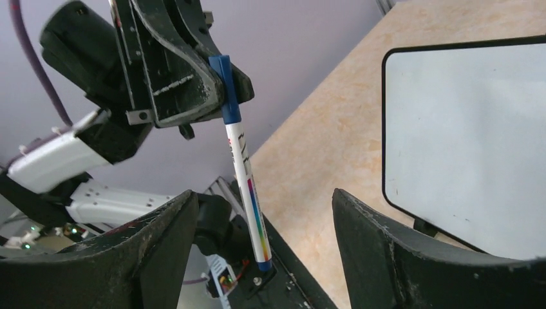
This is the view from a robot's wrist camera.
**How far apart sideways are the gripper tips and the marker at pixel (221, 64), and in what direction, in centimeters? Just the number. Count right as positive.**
-2.6

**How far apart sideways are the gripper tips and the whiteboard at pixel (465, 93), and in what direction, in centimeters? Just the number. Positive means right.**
18.6

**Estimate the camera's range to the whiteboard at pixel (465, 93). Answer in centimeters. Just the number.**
26.0

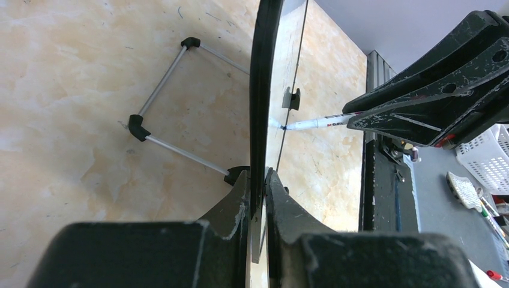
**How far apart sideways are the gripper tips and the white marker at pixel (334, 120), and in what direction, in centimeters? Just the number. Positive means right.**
7.0

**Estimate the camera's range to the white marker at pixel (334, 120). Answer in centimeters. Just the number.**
24.1

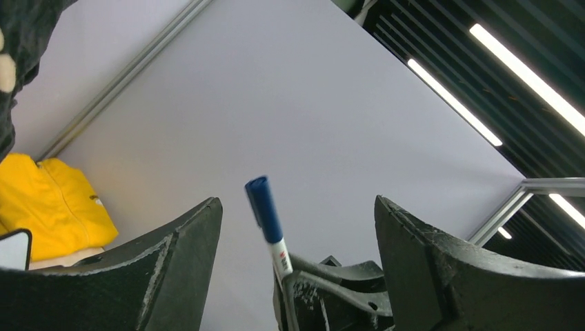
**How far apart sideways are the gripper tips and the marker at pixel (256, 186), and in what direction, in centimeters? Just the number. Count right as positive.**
-2.0

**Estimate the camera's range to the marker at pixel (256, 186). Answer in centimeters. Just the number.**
14.9

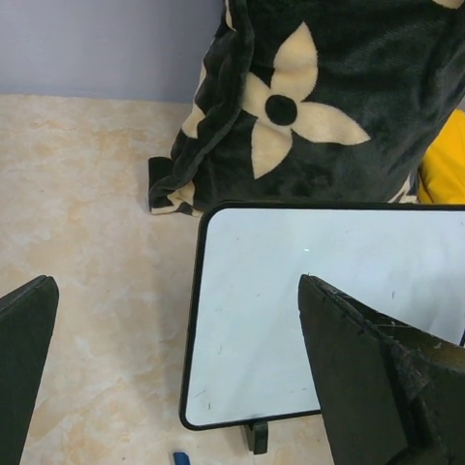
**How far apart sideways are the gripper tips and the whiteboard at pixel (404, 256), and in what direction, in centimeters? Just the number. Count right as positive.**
18.6

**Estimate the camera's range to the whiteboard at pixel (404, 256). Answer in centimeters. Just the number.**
33.9

